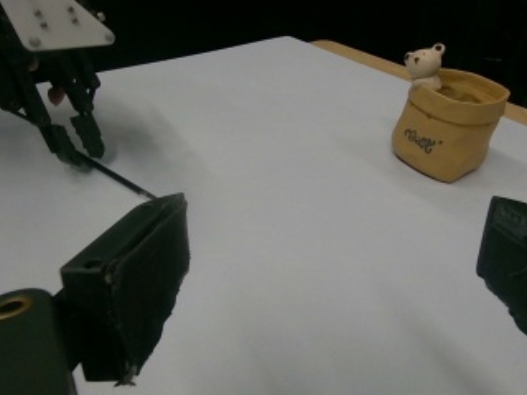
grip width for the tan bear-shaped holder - 3.0 in
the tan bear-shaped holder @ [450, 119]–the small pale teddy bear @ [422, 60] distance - 2.1 in
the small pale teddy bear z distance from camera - 11.4 in
